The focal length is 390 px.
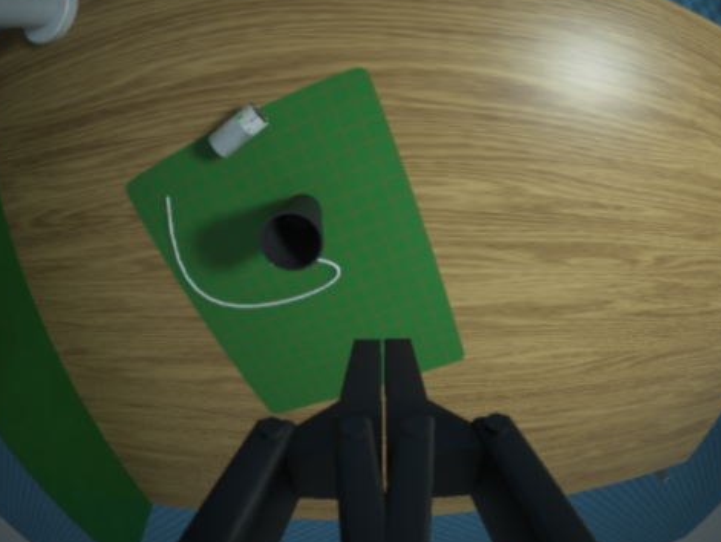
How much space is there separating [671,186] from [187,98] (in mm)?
670

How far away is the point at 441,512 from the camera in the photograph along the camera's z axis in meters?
0.806

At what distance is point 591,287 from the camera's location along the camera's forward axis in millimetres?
521

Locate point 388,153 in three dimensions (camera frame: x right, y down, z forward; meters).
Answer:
(0.031, -0.136, 0.436)

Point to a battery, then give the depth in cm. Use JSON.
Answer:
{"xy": [238, 130], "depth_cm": 38.9}

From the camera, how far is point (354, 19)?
1.201 feet

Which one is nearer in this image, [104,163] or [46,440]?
[104,163]

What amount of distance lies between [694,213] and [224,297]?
2.429 ft

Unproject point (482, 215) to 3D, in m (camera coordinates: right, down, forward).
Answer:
(0.154, -0.072, 0.472)

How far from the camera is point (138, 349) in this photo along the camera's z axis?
56.6 centimetres

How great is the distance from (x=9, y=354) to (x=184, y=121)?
1.571ft

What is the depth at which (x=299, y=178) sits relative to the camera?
1.470 ft

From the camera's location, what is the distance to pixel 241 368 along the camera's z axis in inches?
22.79

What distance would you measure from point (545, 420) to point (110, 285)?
0.801 metres

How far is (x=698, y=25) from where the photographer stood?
32.6cm

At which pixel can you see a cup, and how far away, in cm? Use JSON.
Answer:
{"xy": [294, 235], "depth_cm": 45.5}

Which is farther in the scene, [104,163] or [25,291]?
[25,291]

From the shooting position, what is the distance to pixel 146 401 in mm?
622
